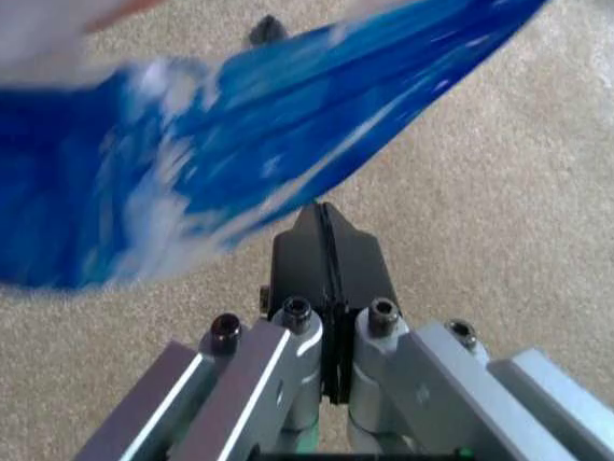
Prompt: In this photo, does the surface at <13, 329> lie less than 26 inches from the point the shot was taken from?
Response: Yep.

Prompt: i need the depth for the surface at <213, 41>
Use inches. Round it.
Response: About 16 inches.

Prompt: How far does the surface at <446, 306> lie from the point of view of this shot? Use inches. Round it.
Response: About 14 inches.

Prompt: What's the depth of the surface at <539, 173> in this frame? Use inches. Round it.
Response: About 17 inches.

